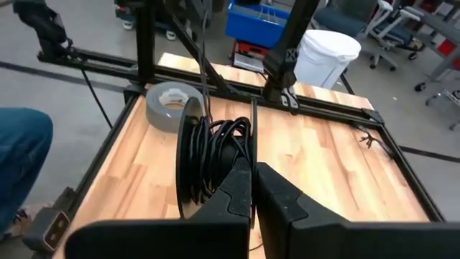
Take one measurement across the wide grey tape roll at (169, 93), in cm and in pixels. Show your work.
True span ≈ 14.1 cm
Edges: (150, 123), (189, 84)
Span in the image = √((189 - 150)² + (123 - 84)²) = 55 px
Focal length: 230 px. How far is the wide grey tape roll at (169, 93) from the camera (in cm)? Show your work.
Distance from the camera = focal length × true span / span in the image = 230 × 14.1 / 55 = 59.0 cm
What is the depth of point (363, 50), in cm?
328.2
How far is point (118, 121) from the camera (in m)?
0.528
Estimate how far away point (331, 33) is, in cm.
182.2
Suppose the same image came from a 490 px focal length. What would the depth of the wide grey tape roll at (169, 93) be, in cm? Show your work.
Distance from the camera = focal length × true span / span in the image = 490 × 14.1 / 55 = 125.6 cm
